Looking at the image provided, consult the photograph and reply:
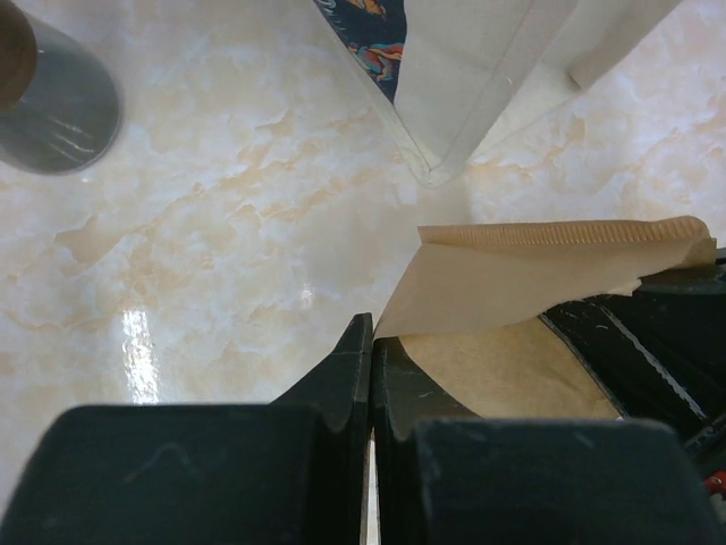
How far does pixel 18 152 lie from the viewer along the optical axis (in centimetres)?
26.0

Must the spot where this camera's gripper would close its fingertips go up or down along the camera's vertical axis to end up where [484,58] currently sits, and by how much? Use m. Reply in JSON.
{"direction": "up", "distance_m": 0.108}

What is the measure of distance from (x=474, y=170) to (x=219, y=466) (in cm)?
30.9

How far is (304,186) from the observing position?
11.99 inches

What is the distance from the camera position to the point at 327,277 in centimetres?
30.4

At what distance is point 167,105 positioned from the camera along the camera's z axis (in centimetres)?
29.8

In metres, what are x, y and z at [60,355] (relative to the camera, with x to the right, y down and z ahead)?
(-0.203, 0.054, 0.288)

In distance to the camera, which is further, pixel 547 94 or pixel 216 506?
pixel 547 94

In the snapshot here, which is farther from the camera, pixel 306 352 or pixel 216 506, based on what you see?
pixel 306 352

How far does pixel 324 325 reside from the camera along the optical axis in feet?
0.995

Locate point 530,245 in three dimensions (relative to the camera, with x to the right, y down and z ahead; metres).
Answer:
(0.055, -0.009, 0.151)

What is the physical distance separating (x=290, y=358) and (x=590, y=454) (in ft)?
0.925

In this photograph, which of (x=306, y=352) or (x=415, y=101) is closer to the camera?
(x=415, y=101)

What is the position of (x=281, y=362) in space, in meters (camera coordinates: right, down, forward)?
(-0.059, 0.061, 0.300)

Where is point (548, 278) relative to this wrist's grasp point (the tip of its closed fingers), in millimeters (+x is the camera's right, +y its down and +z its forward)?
(61, -17, 4)

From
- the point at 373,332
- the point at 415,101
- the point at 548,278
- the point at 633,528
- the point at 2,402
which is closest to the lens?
the point at 633,528

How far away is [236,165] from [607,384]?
0.830 feet

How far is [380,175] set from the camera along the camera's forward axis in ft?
1.014

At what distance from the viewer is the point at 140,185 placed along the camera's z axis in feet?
0.969

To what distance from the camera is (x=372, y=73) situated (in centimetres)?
25.4

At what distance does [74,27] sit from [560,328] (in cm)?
35.2

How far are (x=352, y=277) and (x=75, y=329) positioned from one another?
0.186 metres

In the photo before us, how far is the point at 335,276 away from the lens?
1.000 feet

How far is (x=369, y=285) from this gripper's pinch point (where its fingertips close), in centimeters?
15.8

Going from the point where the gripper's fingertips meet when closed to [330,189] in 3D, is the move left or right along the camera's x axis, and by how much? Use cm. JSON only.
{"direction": "left", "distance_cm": 2.7}

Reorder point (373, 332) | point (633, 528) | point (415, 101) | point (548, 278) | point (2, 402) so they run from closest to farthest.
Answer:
1. point (633, 528)
2. point (373, 332)
3. point (548, 278)
4. point (415, 101)
5. point (2, 402)

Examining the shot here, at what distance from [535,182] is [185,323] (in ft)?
0.865
